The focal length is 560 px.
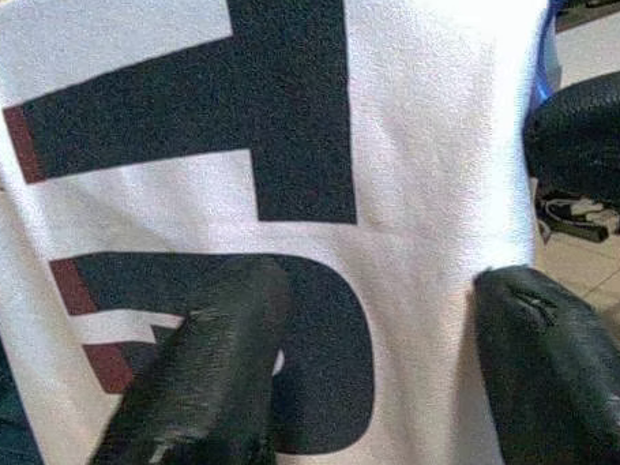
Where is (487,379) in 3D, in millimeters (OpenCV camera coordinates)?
(33, 27, 100)

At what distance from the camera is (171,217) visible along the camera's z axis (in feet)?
0.51

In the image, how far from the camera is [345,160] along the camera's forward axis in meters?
0.12

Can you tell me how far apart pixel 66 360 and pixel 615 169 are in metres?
0.19

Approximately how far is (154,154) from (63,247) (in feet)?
0.19

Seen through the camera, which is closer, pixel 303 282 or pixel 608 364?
pixel 608 364

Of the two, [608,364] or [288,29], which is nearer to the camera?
[608,364]

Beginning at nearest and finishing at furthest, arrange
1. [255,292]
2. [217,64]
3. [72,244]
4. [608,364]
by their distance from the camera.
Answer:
[608,364] < [255,292] < [217,64] < [72,244]

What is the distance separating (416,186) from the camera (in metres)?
0.11

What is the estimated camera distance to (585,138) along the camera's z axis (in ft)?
0.31

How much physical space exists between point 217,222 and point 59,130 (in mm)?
60

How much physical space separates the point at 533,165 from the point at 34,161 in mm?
147

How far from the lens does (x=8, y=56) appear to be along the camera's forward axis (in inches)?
6.51

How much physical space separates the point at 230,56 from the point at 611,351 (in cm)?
9.9

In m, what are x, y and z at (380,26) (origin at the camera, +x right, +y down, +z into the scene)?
(0.014, -0.040, 0.107)

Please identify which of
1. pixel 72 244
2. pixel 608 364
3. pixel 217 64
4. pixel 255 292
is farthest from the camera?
pixel 72 244

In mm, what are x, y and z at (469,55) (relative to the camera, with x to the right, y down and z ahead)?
(29, -32, 100)

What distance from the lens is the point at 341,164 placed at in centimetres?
12.1

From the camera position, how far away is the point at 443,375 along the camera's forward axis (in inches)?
4.54

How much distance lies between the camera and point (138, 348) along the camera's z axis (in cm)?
18.8

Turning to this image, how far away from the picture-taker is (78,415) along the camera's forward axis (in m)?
0.21

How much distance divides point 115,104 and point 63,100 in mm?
20

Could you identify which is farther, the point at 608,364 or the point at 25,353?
the point at 25,353
